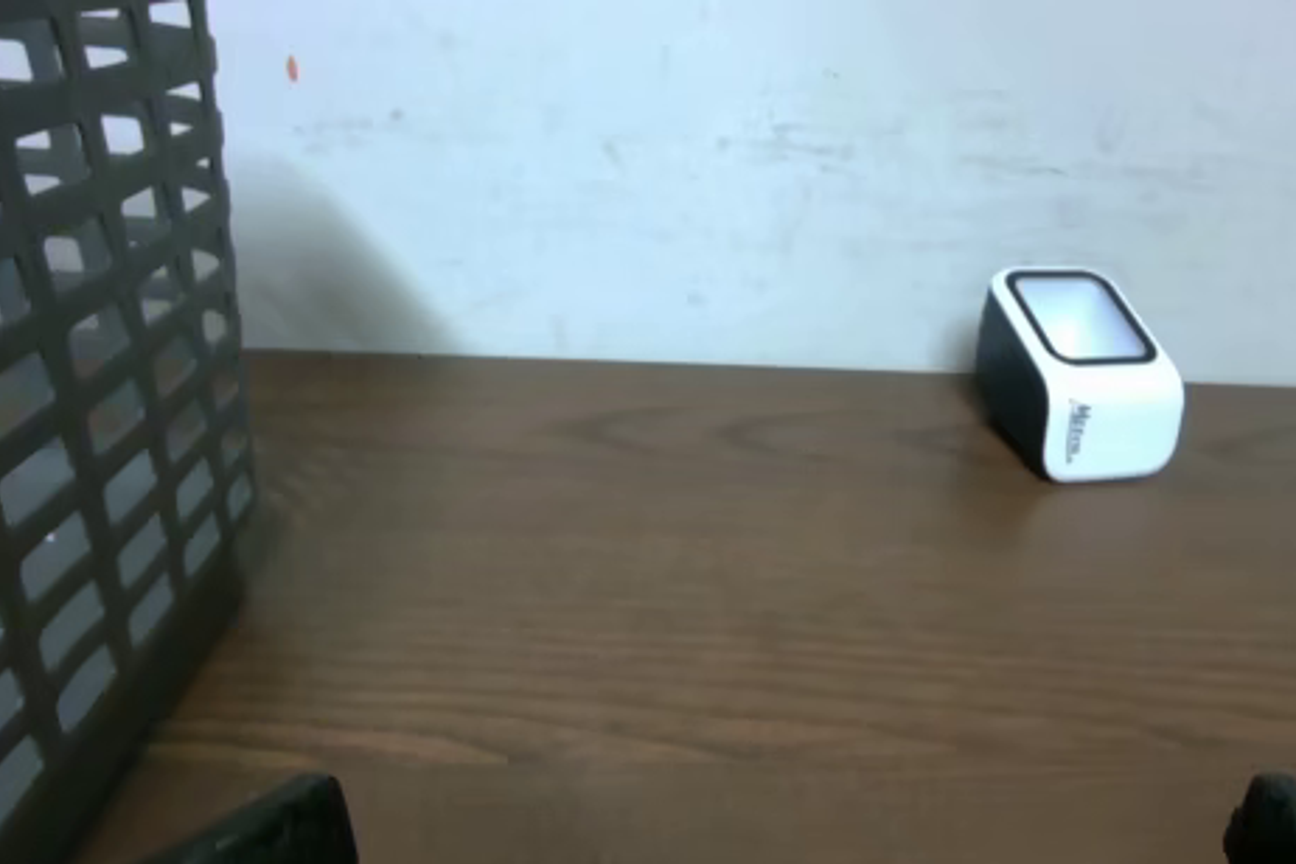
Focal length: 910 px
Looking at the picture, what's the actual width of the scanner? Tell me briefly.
About 12.0 cm.
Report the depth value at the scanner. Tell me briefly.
Around 48.6 cm.
